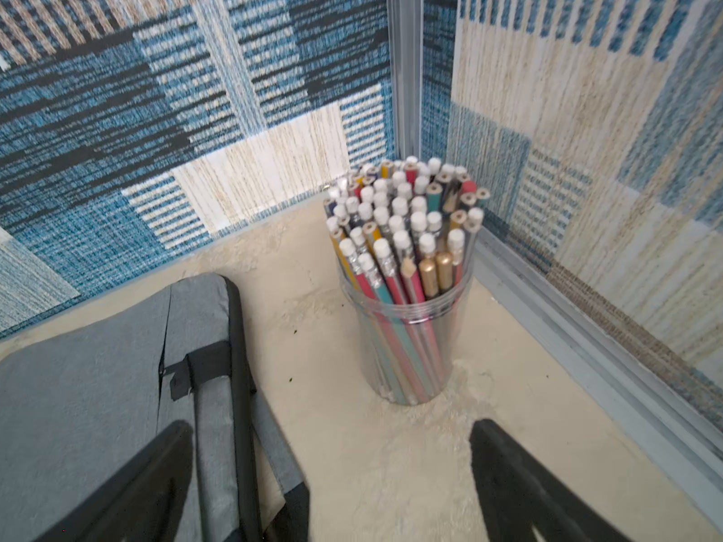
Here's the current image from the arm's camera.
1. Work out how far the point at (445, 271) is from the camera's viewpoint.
Estimated at 15.3 cm.
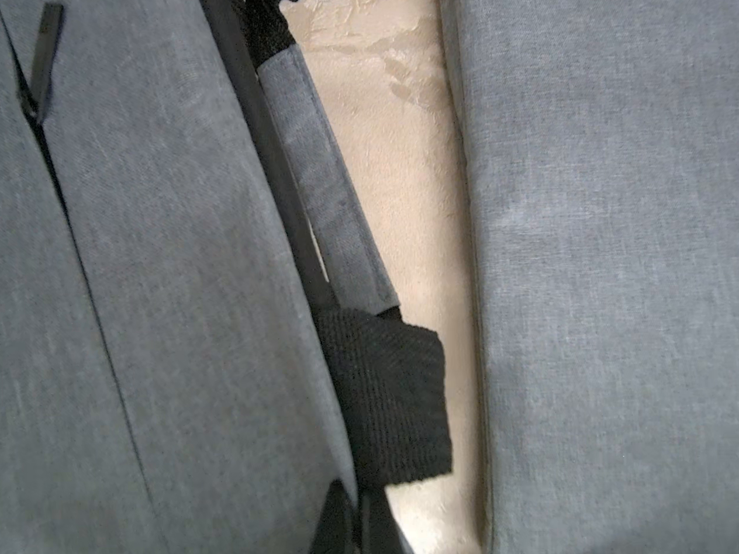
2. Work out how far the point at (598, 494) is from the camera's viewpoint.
Estimated at 16.9 cm.
